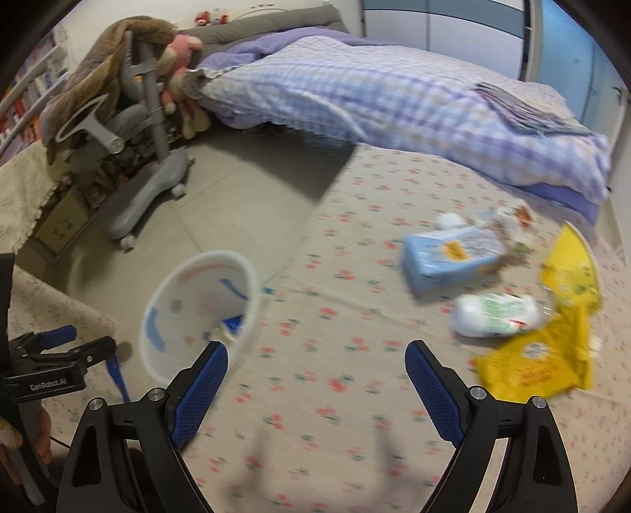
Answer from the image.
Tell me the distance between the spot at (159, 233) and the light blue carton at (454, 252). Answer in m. around 0.980 m
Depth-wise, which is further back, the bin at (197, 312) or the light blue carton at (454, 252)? the bin
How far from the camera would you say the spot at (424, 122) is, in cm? around 36.5 cm
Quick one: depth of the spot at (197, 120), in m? around 1.099 m
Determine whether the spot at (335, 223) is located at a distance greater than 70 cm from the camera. no
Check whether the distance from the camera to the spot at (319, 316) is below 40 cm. yes
